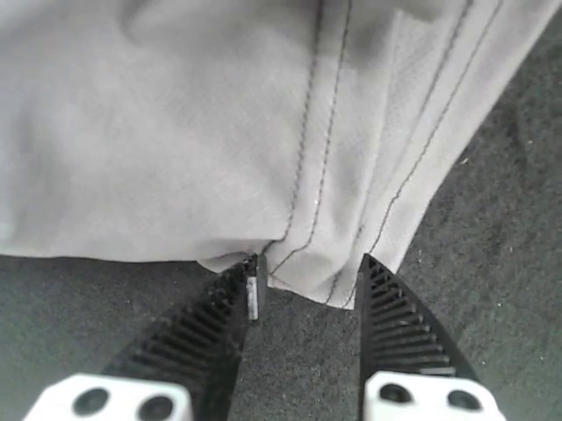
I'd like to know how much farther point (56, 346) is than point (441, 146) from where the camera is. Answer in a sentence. The gap is 5.9 centimetres.
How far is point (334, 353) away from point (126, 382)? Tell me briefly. Approximately 13.3 centimetres.
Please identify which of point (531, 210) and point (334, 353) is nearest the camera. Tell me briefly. Point (531, 210), I think.
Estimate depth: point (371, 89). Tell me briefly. Somewhere near 12.5 centimetres.
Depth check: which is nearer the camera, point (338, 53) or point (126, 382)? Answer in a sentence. I'd say point (126, 382).
